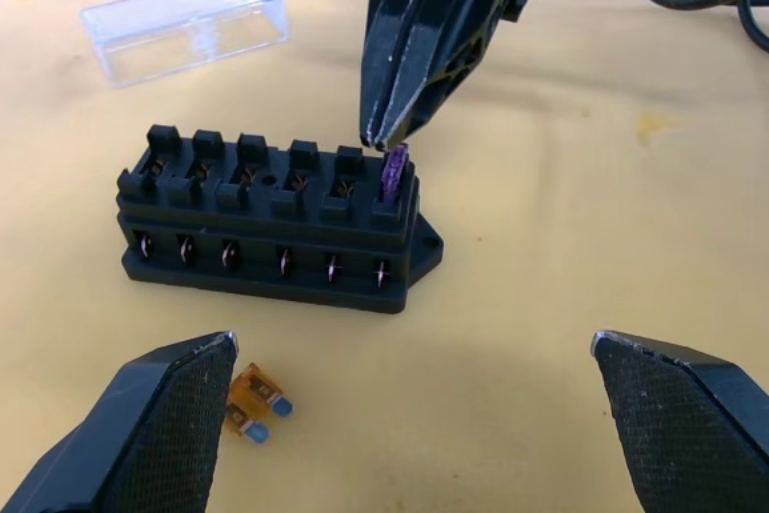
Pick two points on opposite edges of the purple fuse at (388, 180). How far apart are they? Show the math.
Actual span ≈ 1.8 cm
Edge pixels: (382, 200), (401, 144)
Span in pixels = √((401 - 382)² + (200 - 144)²) = 59 px
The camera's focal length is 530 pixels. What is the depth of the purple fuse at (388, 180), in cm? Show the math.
Depth = focal length × actual span / span in pixels = 530 × 1.8 / 59 = 16.2 cm
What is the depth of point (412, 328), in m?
0.166
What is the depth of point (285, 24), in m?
0.261
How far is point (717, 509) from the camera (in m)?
0.067
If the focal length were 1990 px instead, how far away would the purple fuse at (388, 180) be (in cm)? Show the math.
Depth = focal length × actual span / span in pixels = 1990 × 1.8 / 59 = 60.7 cm
